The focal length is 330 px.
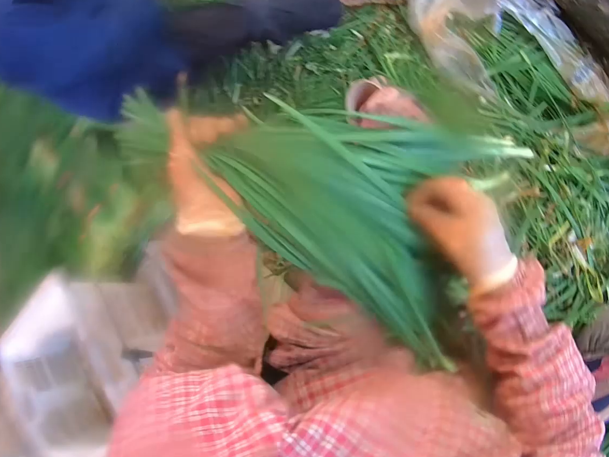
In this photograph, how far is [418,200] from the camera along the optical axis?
0.991 feet

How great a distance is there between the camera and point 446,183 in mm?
293

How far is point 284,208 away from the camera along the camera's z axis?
29.5 cm

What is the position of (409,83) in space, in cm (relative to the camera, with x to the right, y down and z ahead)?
(24.6, -33.4, 68.9)

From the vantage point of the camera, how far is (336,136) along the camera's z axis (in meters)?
0.306

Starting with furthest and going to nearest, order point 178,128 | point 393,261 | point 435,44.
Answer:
point 435,44 → point 393,261 → point 178,128

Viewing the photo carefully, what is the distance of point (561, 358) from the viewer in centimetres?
22.1

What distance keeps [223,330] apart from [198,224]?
10.2 cm

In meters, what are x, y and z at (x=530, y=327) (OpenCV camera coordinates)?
(0.205, 0.095, 0.241)

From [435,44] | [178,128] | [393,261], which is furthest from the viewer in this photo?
[435,44]

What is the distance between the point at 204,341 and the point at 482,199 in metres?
0.292

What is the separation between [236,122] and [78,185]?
823 millimetres

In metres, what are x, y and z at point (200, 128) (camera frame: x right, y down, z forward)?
(-0.095, -0.090, 0.281)

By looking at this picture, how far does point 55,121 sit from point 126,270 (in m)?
0.548

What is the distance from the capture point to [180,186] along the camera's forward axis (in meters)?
0.279

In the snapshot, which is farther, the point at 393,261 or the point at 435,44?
the point at 435,44

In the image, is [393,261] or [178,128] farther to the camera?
[393,261]

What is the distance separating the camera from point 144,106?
0.969 feet

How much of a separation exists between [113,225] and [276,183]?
68.4 cm

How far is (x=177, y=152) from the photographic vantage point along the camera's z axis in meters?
0.278

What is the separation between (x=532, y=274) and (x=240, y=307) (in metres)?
0.275

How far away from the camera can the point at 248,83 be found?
2.466 feet
